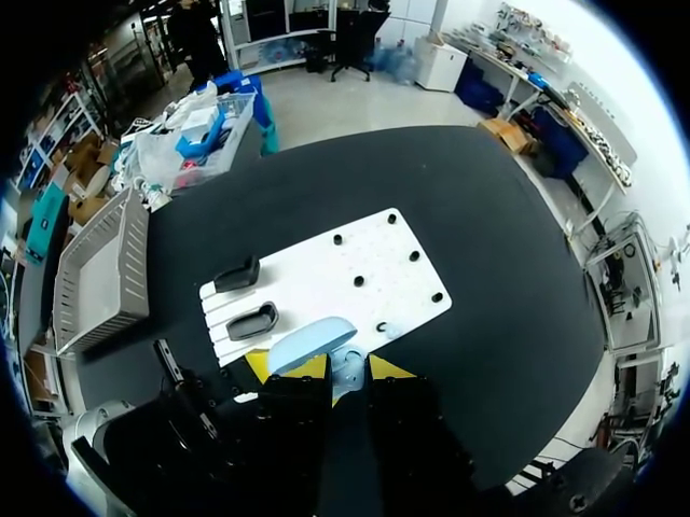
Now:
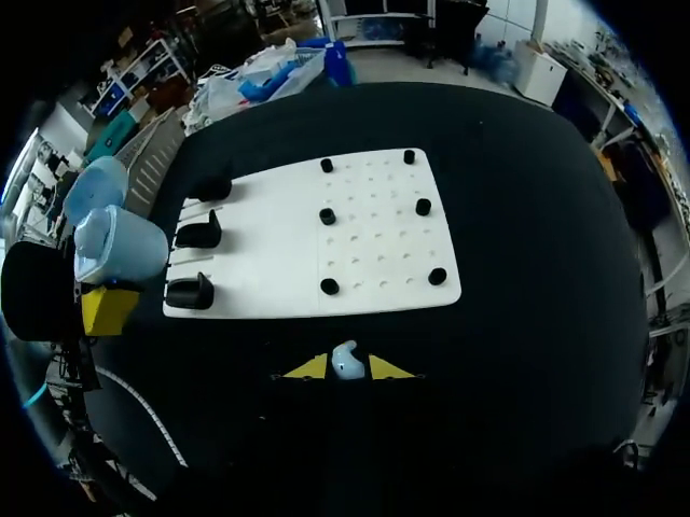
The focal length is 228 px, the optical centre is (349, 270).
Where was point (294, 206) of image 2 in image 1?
[326, 277]
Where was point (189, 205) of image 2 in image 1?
[207, 296]
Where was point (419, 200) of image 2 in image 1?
[412, 253]
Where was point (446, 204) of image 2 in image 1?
[424, 245]
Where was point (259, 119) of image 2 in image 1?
[238, 192]
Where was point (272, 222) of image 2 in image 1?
[314, 295]
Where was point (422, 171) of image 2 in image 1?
[402, 227]
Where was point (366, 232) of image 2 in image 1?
[385, 283]
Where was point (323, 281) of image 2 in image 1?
[378, 325]
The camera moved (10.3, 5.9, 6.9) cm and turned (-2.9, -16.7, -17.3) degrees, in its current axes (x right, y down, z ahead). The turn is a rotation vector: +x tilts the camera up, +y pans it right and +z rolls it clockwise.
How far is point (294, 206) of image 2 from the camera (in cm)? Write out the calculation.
Same point in image 1: (326, 277)
Lens distortion: small
Corrected for the turn = (326, 277) rotated by (2.9, 16.7, 17.3) degrees = (393, 268)
Shift in x = 393 - 294 = 99 px
Pixels from centre = 393 - 349 = 44 px
Depth = (focal length * move right - pixels from centre * move ahead) / shift = (228 * 10.3 - 44 * 6.9) / 99 = (2348.4 - 303.6) / 99 = 2044.8 / 99 = 20.7 cm
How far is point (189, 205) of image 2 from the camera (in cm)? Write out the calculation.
Same point in image 1: (207, 296)
Lens distortion: too large to triangulate
Depth by eye ≈ 23.2 cm
